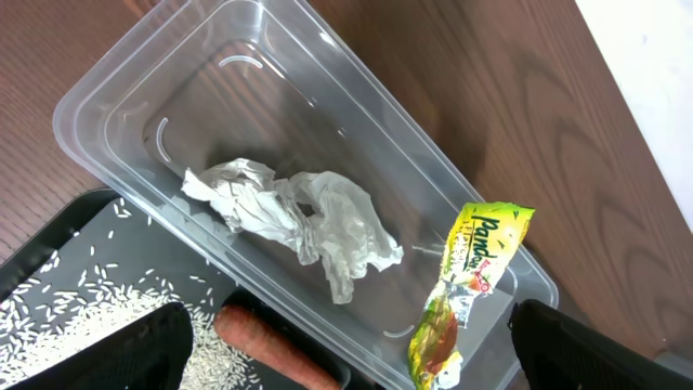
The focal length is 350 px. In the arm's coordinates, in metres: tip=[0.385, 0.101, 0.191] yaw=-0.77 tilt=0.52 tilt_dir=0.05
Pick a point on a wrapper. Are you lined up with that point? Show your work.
Wrapper: pixel (492, 223)
Going straight down, the gripper lands at: (261, 224)
Error right in the image ≈ 0.138 m
Error up in the image ≈ 0.006 m
Image right, in the arm's axes = (cos(yaw), sin(yaw)) = (cos(-0.77), sin(-0.77)) = (0.718, -0.696)
Image up, in the arm's axes = (-sin(yaw), cos(yaw)) = (0.696, 0.718)
Move = error right × image right + error up × image up = 0.138 × (0.718, -0.696) + 0.006 × (0.696, 0.718) = (0.103, -0.092) m
Goal = tip + move = (0.385, 0.101) + (0.103, -0.092) = (0.488, 0.009) m
Distance to move = √(0.103² + (-0.092)²) = 0.138 m
Lined up (within 0.02 m)? 0.138 ≥ 0.02, so no
